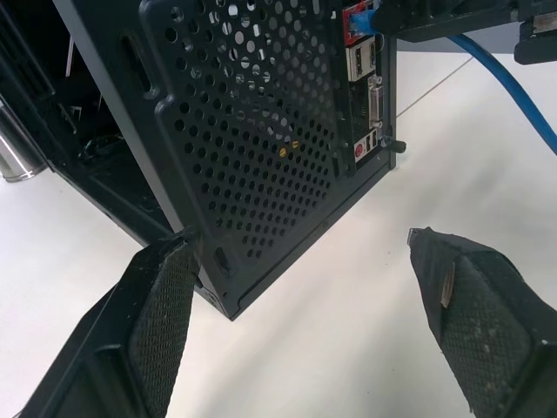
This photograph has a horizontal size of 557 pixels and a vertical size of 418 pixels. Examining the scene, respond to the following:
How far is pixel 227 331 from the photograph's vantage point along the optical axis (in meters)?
0.199

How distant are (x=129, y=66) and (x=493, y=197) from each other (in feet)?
0.787

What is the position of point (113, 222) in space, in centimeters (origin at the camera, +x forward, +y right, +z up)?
(31.7, -15.2, -0.9)

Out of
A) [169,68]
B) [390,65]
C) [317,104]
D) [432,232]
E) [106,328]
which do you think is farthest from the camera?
[390,65]

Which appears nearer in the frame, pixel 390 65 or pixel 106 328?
pixel 106 328

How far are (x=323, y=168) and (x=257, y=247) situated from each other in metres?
0.067

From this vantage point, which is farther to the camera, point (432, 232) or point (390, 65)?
point (390, 65)

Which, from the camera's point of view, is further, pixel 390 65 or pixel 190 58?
pixel 390 65

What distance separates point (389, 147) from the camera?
0.271 metres

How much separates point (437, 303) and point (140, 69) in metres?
0.122

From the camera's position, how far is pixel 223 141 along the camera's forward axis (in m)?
0.158

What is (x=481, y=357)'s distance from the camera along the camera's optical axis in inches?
2.65

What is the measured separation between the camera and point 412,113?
0.350m

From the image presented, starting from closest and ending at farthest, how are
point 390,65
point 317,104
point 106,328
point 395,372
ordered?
point 106,328 → point 395,372 → point 317,104 → point 390,65

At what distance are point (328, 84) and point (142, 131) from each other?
0.112 meters

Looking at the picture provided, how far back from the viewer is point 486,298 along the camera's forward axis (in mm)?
65

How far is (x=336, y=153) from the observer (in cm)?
22.5

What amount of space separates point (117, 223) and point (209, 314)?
6.00 inches

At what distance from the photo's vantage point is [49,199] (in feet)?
1.237

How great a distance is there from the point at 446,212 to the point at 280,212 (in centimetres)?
12.0

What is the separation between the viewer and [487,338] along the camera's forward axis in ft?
0.214

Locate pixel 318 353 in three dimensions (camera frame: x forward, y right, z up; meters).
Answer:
(0.177, 0.021, -0.073)

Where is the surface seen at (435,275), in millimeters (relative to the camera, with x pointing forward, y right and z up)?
(86, 39, -16)
